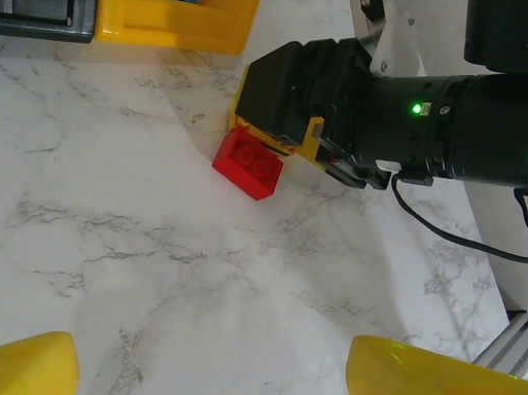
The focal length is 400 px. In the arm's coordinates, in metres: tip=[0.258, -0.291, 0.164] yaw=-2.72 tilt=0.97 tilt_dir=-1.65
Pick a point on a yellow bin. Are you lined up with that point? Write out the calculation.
Yellow bin: at (215, 25)
Going straight down, the gripper lands at: (49, 349)
Error right in the picture: about 0.075 m
Error up in the picture: about 0.222 m
Picture right, in the arm's axes = (cos(yaw), sin(yaw)) = (cos(-2.72), sin(-2.72)) = (-0.912, -0.409)
Picture up, in the arm's axes = (-sin(yaw), cos(yaw)) = (0.409, -0.912)
Move = error right * picture right + error up * picture up = 0.075 * (-0.912, -0.409) + 0.222 * (0.409, -0.912) = (0.022, -0.233) m
Goal = tip + move = (0.258, -0.291) + (0.022, -0.233) = (0.280, -0.524) m
Distance to move = sqrt(0.022^2 + (-0.233)^2) = 0.234 m
Lined up (within 0.02 m)? 0.234 >= 0.02, so no
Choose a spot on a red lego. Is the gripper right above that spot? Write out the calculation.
Red lego: at (243, 159)
Going straight down, the gripper lands at: (49, 349)
Error right in the picture: about 0.115 m
Error up in the picture: about 0.136 m
Picture right, in the arm's axes = (cos(yaw), sin(yaw)) = (cos(-2.72), sin(-2.72)) = (-0.912, -0.409)
Picture up, in the arm's axes = (-sin(yaw), cos(yaw)) = (0.409, -0.912)
Move = error right * picture right + error up * picture up = 0.115 * (-0.912, -0.409) + 0.136 * (0.409, -0.912) = (-0.049, -0.171) m
Goal = tip + move = (0.258, -0.291) + (-0.049, -0.171) = (0.209, -0.462) m
Distance to move = sqrt((-0.049)^2 + (-0.171)^2) = 0.178 m
Lined up (within 0.02 m)? 0.178 >= 0.02, so no
